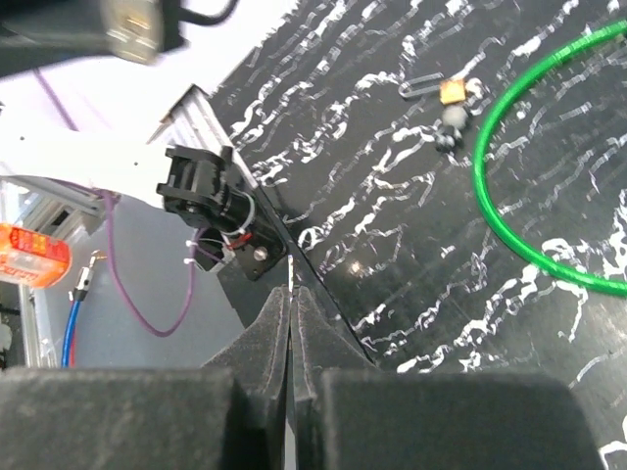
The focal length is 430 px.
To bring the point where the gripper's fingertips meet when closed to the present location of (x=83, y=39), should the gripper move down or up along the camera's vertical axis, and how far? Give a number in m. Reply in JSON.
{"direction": "up", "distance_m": 0.100}

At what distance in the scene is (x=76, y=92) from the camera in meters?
0.687

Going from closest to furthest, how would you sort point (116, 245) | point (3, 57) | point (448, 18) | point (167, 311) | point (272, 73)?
point (3, 57) → point (448, 18) → point (167, 311) → point (272, 73) → point (116, 245)

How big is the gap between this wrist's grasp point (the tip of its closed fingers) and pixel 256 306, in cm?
41.4

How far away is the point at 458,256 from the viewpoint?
0.440 metres

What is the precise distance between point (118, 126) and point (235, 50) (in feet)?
0.838

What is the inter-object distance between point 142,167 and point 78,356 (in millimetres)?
427

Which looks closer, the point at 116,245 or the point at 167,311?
the point at 167,311

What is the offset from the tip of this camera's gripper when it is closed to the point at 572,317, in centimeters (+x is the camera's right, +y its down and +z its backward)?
(23.2, 5.1, -22.5)

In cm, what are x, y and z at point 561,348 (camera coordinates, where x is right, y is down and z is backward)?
(21.3, 9.7, -37.0)

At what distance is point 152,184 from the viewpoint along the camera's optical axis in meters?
0.477

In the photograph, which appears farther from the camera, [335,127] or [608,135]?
[335,127]

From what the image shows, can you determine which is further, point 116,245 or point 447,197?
point 116,245

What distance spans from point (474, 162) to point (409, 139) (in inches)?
3.54

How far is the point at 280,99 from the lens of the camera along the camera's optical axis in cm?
65.4

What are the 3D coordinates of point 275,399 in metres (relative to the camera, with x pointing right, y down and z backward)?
(-0.004, 0.018, -0.047)

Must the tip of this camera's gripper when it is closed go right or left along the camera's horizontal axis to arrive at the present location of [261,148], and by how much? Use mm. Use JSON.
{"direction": "left", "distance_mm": 72}

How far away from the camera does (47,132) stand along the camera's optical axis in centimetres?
45.5

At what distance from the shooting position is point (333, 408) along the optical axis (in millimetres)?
33

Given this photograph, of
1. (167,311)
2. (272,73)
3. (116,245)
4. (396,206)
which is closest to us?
(396,206)

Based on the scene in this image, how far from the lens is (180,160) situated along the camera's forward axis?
48.8 centimetres

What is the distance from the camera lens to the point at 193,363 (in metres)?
0.573

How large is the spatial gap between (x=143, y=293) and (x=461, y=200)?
50.3cm

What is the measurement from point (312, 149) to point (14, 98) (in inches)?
18.75

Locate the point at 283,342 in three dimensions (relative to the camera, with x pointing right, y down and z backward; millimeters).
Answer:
(-7, 23, -92)

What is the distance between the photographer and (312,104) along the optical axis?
0.616 metres
